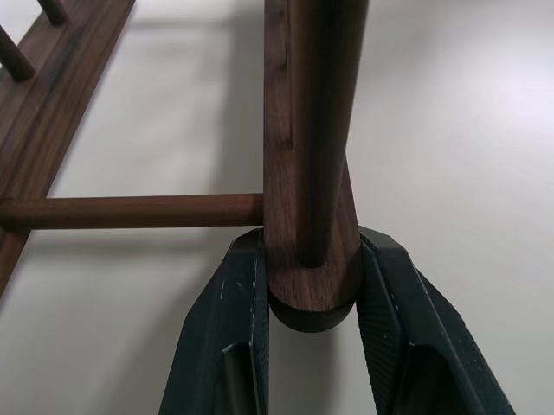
The range from the camera to pixel (x=257, y=250) is 3.2 inches.
The range from the camera to pixel (x=223, y=329) is 2.4 inches.
The range from the camera to pixel (x=89, y=66) is 6.6 inches.
